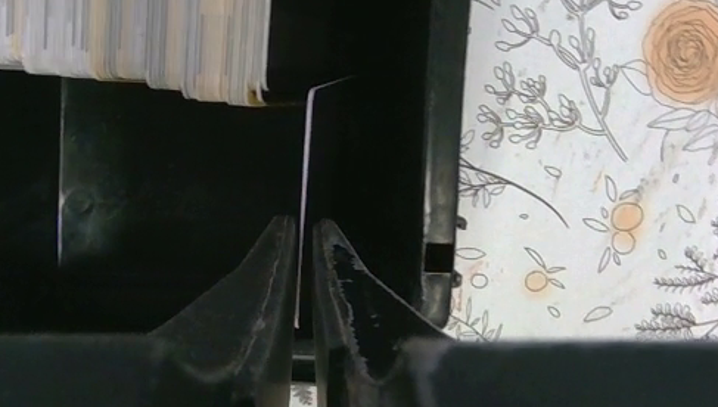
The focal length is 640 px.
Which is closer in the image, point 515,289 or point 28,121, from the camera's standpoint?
point 28,121

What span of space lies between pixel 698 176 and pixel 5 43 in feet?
0.790

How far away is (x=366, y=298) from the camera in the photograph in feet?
0.313

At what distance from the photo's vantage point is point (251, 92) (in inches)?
5.30

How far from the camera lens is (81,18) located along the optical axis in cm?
12.4

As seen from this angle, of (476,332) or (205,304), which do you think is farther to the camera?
(476,332)

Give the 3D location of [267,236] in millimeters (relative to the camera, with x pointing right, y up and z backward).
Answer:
(-18, -6, -126)

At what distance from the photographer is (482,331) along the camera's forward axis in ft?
0.813

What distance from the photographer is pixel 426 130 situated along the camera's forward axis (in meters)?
0.147

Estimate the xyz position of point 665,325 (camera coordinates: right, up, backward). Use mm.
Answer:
(119, -47, -263)

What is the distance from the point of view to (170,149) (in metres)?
0.209

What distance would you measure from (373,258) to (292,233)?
0.167 ft

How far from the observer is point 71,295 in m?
0.205

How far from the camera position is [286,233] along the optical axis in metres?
0.131

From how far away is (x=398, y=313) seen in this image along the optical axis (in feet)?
0.299

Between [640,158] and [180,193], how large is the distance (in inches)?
6.68

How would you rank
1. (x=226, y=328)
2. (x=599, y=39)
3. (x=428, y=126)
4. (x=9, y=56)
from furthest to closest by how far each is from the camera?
1. (x=599, y=39)
2. (x=428, y=126)
3. (x=9, y=56)
4. (x=226, y=328)

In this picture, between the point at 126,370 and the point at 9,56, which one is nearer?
the point at 126,370

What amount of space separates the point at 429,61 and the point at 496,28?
0.093m

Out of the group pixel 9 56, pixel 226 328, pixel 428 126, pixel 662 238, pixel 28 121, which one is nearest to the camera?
pixel 226 328

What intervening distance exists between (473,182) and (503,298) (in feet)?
0.152

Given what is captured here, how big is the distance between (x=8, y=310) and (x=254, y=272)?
97mm

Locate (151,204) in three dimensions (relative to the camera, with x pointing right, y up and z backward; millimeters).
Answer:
(-71, 0, -211)
